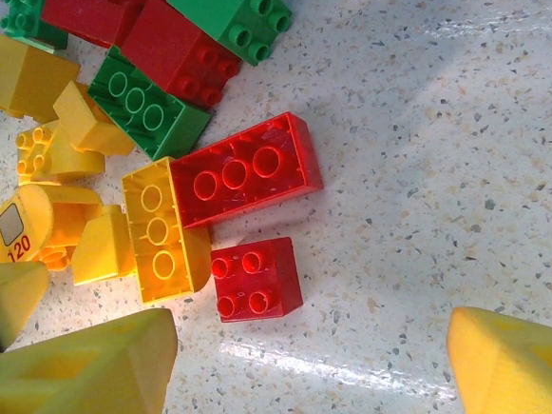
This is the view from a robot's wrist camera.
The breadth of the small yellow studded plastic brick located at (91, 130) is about 2 centimetres.
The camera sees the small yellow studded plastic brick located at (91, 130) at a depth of 18 centimetres.
